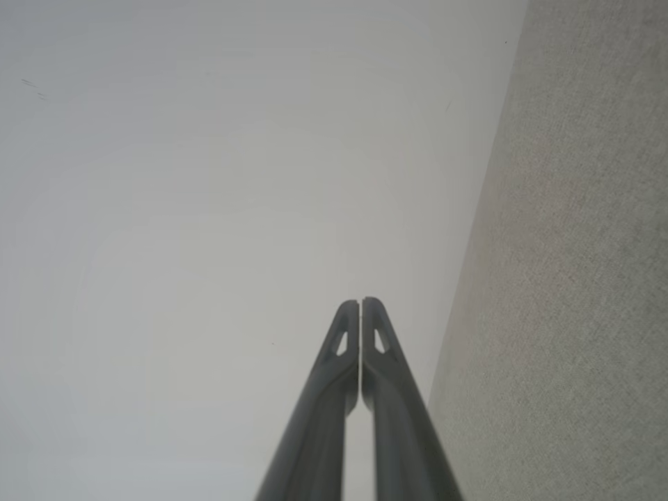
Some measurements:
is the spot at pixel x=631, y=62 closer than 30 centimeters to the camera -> Yes.
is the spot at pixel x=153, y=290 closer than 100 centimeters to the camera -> Yes.
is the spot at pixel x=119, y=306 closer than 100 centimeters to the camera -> Yes.
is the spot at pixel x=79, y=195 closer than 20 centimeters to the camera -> No.
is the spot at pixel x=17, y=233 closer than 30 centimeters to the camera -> No.
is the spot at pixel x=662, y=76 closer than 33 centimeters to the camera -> Yes.
